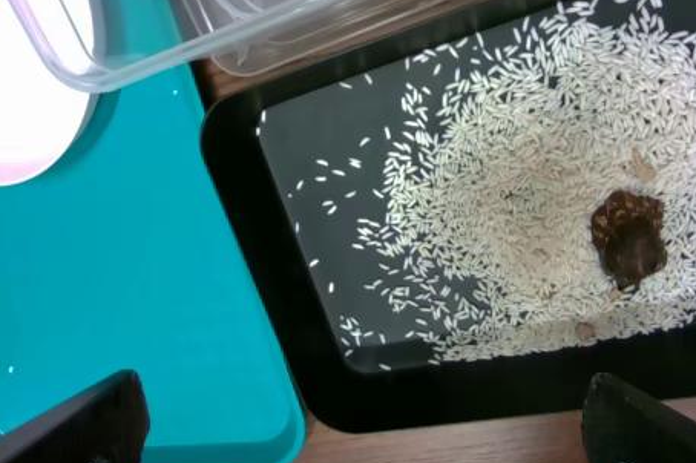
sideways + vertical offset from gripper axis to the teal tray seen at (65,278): left 20.3 centimeters, down 10.6 centimeters
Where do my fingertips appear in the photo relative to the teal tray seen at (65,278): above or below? below
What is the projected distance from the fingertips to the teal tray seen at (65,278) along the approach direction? 21.5 centimeters
